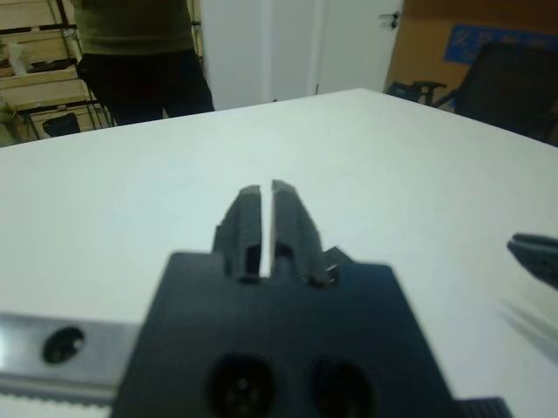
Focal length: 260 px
The range from the camera to the black chair at <510, 83> is 1226 millimeters.
The range from the camera to pixel <51, 236> is 289 millimeters.
The range from the camera to pixel <507, 348> is 200 millimeters.
The range from the camera to pixel <368, 206> is 343 millimeters.
The range from the camera to pixel <400, 257> is 274 millimeters.
The range from the camera to pixel <212, 65> is 2882 millimeters.
Pixel <375, 81> has a depth from the camera of 2499 millimeters.
